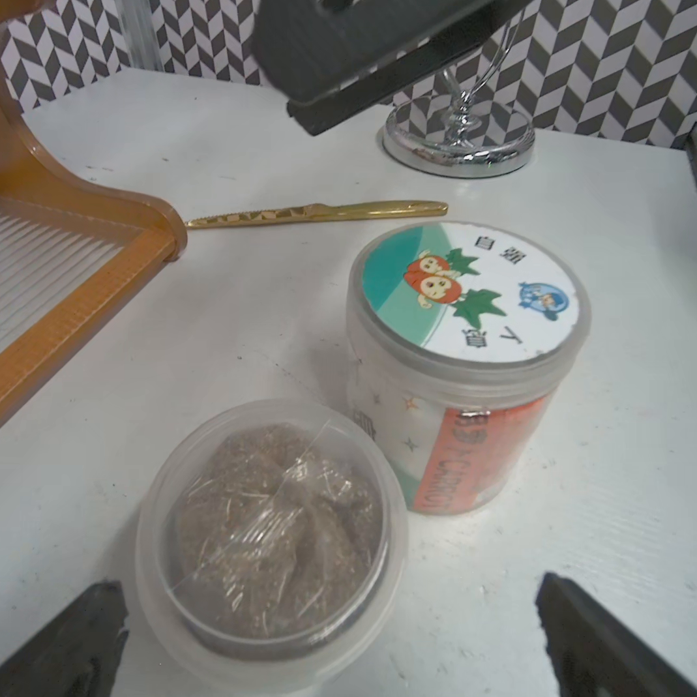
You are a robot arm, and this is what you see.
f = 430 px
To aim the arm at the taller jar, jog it 52 mm right and 20 mm up.
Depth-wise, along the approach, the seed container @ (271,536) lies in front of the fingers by 23 mm.
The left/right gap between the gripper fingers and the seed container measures 8 mm left.
